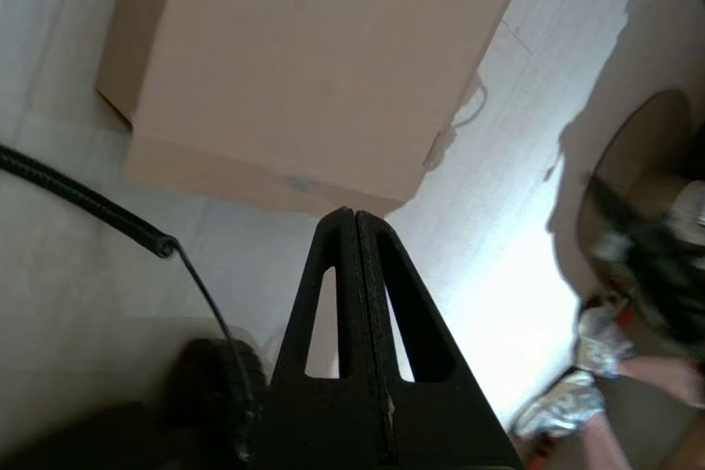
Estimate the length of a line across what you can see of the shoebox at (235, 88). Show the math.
Physical size ≈ 36.9 cm
Opposite edges: (97, 88), (469, 88)
Size in the image = 469 - 97 = 372 px
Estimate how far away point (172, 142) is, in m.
0.40
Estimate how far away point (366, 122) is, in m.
0.48
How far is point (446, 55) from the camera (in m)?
0.50
